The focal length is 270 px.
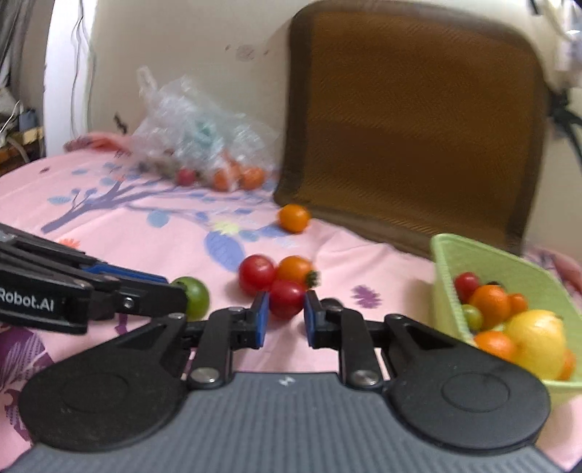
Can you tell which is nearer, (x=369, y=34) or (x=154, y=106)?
(x=369, y=34)

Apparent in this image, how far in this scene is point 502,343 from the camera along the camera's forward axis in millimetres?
108

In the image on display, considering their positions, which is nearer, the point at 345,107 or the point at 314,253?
the point at 314,253

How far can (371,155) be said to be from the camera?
33.5cm

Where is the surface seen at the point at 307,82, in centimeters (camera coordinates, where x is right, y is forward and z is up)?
(3.2, 33.6, 20.9)

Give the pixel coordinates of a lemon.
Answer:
[537,342]

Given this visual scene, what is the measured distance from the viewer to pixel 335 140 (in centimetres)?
35.2

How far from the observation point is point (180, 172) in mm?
364

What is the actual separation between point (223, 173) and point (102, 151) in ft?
1.17

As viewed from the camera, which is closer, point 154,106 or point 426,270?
point 426,270

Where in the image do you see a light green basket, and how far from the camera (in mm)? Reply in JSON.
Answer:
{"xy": [484, 262], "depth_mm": 212}

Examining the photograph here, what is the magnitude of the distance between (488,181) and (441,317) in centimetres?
23.6

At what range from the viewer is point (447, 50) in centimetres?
23.4

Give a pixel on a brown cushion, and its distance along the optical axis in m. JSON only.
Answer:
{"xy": [411, 120], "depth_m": 0.295}

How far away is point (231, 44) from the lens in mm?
361

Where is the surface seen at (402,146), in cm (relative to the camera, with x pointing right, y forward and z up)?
(15.1, 31.3, 11.1)

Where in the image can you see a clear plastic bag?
(204,135)

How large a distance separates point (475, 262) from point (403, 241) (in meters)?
0.10

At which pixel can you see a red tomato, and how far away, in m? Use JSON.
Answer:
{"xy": [286, 298], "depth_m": 0.143}

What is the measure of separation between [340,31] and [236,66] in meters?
0.18

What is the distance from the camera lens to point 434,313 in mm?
182

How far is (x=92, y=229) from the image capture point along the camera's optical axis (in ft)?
0.75
